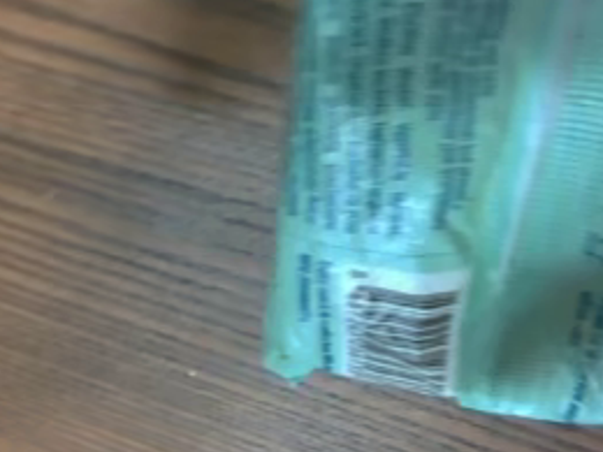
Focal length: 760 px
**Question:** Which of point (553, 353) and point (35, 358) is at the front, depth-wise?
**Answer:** Point (553, 353) is in front.

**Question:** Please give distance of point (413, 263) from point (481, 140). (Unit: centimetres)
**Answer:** Around 1.7 cm, point to point.

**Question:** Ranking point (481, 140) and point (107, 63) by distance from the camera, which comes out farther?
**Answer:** I think point (107, 63).

